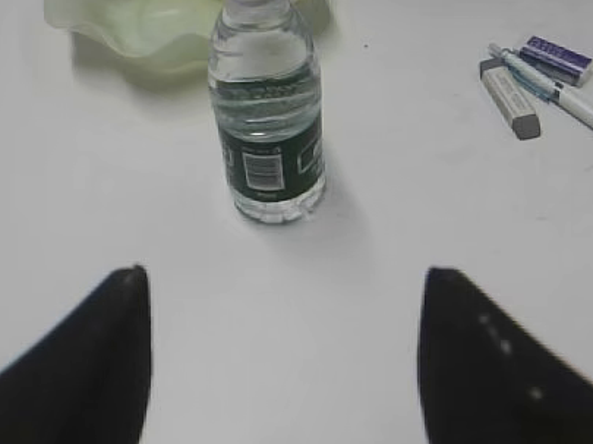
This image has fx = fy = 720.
Input: Project the fingertip-to-bottle vector onto the approach axis: how long is it? Use centimetres. Reply in plain English.
Output: About 22.4 cm along the axis.
Input: How far must I translate sideways so my jaws align with the eraser at [498, 82]? Use centimetres. Reply in plain English.
Output: About 14.8 cm right.
Input: In the approach direction, what's the distance between the fingertips and the eraser at [498, 82]? Use centimetres. Reply in plain English.
Output: 35.9 cm.
